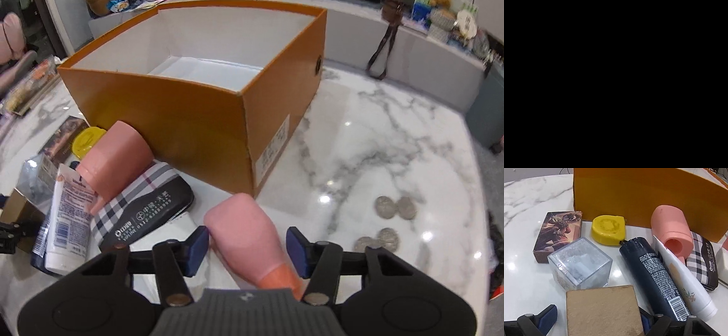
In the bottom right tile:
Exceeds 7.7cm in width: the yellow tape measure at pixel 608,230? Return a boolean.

False

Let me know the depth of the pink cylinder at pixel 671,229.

16.7cm.

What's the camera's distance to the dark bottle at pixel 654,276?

15.1cm.

